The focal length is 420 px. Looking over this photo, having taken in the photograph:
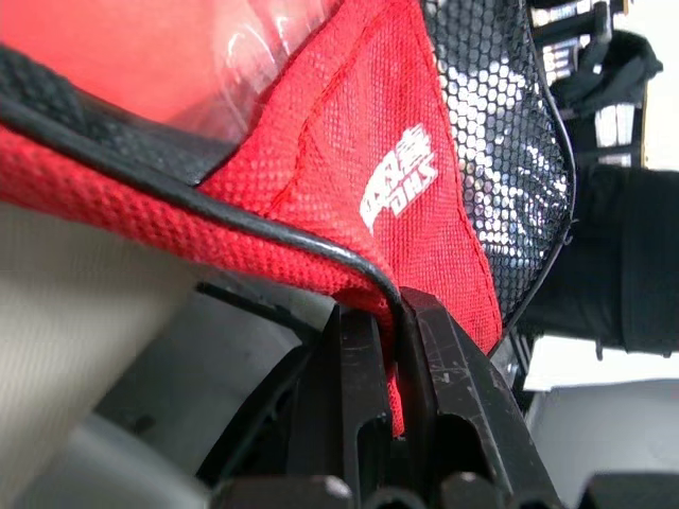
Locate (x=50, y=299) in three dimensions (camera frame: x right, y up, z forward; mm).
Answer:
(-62, -9, 89)

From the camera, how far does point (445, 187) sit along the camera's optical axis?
6.18 inches

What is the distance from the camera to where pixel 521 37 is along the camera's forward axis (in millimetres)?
173

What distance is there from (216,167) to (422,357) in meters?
0.045

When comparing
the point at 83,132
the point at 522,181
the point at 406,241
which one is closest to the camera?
the point at 83,132

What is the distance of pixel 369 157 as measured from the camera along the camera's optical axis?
11.6 cm

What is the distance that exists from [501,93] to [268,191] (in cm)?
14.8

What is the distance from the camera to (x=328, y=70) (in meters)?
0.090

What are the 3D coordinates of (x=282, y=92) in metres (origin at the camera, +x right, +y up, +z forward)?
(-0.010, 0.030, 0.075)

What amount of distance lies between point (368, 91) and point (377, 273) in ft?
0.200

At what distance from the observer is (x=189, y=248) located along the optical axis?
60 millimetres

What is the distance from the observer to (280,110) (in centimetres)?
7.1

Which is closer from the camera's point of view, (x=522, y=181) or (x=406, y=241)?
(x=406, y=241)

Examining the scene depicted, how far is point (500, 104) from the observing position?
0.573 feet

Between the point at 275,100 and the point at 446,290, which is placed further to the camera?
the point at 446,290

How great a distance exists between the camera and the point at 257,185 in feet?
0.204

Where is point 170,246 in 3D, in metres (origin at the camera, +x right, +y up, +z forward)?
(-0.024, 0.002, 0.060)

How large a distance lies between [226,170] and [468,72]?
0.133 meters

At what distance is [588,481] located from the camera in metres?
0.049

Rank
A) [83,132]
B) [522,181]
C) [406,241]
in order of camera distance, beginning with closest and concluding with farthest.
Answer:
[83,132] → [406,241] → [522,181]

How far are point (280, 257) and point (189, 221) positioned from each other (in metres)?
0.014

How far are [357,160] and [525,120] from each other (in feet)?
0.400

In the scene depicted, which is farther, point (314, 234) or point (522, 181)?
point (522, 181)
